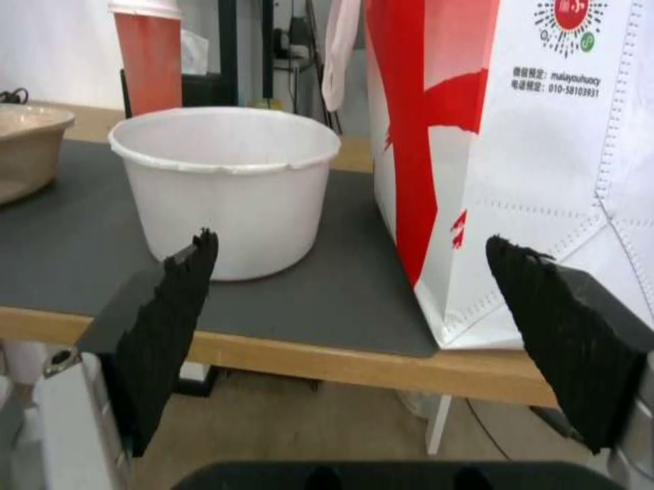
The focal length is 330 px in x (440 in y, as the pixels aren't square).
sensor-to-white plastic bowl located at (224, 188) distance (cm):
27.2
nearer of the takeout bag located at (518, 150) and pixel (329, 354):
takeout bag located at (518, 150)
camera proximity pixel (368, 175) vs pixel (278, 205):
pixel (278, 205)
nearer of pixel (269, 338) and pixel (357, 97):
pixel (269, 338)
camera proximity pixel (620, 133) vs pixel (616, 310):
pixel (616, 310)
